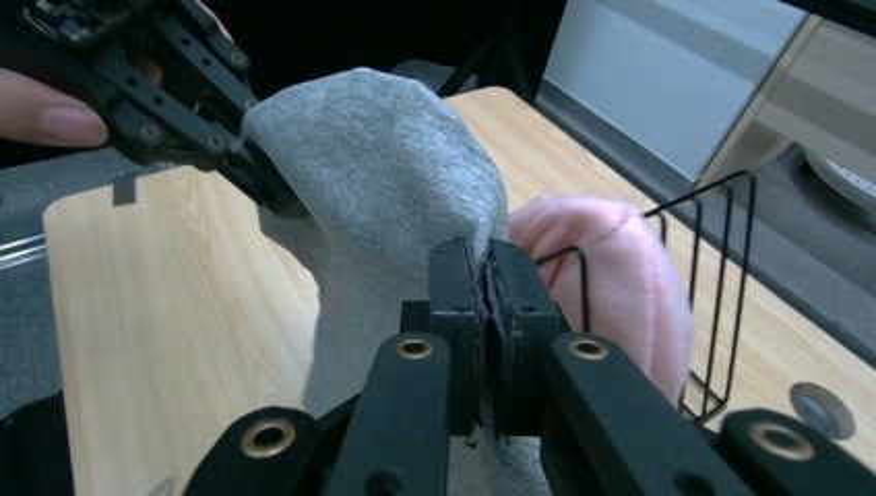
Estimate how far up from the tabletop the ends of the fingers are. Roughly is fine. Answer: Roughly 254mm
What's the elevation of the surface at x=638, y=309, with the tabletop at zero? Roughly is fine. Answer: Roughly 169mm
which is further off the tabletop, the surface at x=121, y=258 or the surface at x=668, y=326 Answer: The surface at x=668, y=326
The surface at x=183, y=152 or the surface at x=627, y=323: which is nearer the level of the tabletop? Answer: The surface at x=627, y=323
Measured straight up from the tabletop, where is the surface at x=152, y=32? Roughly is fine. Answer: Roughly 261mm
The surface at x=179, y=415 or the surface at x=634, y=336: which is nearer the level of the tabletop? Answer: The surface at x=179, y=415
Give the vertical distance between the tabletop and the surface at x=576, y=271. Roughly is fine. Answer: Roughly 164mm
